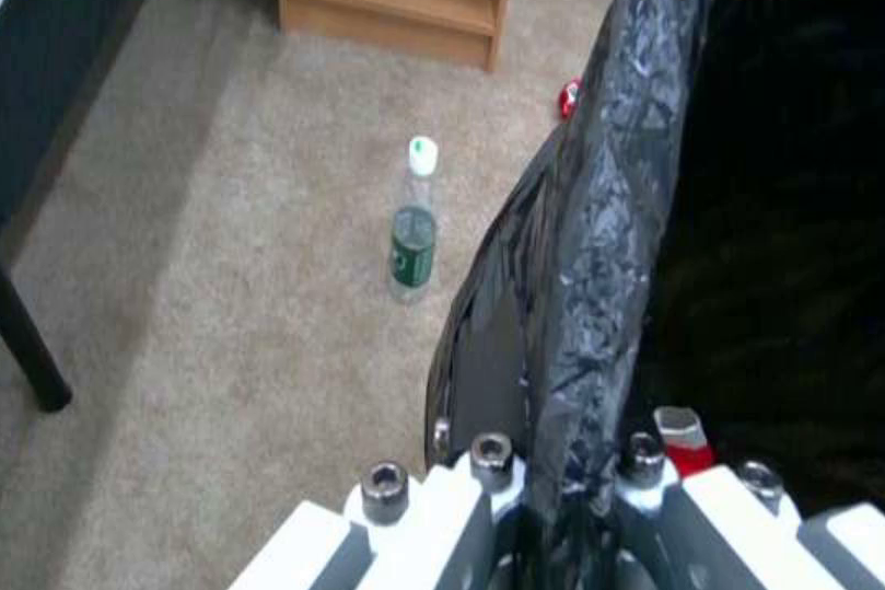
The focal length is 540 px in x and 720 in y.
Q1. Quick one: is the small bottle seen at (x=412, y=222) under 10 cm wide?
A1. yes

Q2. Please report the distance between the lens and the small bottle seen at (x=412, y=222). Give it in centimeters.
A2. 65.4

